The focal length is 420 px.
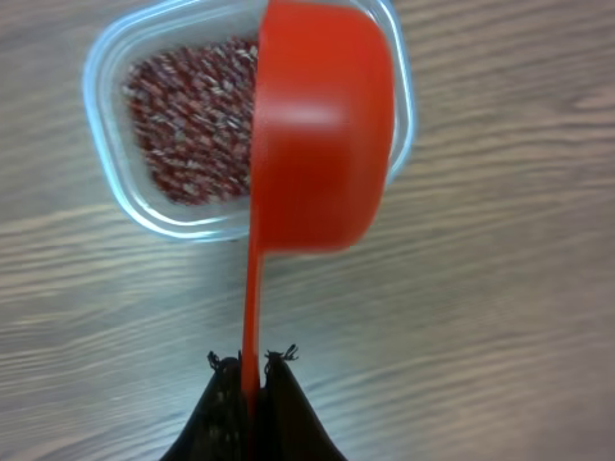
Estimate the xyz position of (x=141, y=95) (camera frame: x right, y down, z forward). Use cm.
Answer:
(-9.1, -7.4, 22.0)

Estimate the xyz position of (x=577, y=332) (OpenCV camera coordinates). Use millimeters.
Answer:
(204, 78, 338)

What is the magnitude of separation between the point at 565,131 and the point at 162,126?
0.272 meters

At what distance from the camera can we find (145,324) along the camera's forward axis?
0.928ft

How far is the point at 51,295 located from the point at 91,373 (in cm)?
6.3

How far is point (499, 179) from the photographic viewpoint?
1.002ft

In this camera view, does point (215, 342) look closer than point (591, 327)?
Yes

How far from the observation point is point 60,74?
0.246 meters

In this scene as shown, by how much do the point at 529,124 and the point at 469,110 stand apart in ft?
0.147

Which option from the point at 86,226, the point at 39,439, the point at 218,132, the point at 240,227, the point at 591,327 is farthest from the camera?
the point at 591,327

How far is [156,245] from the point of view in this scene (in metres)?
0.275

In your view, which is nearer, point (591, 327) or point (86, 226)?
point (86, 226)

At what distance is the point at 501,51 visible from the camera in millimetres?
289

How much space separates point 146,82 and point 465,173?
0.712ft

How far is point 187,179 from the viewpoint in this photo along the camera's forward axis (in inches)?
9.14

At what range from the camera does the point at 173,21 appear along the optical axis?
0.192 m

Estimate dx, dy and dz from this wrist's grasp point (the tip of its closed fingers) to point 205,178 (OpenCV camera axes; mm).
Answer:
(-49, -64, 140)

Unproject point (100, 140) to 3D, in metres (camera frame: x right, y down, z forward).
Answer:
(-0.098, -0.043, 0.188)

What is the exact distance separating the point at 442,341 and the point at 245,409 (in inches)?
11.07

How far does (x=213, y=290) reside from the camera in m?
0.286

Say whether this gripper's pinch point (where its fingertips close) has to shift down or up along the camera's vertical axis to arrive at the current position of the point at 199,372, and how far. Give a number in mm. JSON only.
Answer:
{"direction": "down", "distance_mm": 68}

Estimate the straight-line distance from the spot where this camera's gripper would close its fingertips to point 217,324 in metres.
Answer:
0.207

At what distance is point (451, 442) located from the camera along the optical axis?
0.339 meters

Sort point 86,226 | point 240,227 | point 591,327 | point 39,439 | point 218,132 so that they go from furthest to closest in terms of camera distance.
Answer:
point 591,327, point 39,439, point 86,226, point 218,132, point 240,227

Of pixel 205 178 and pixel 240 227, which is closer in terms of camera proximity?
pixel 240 227

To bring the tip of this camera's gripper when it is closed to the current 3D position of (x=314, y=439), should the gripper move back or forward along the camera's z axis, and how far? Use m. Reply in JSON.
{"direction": "back", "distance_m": 0.034}

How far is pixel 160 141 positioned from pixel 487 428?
0.324 m
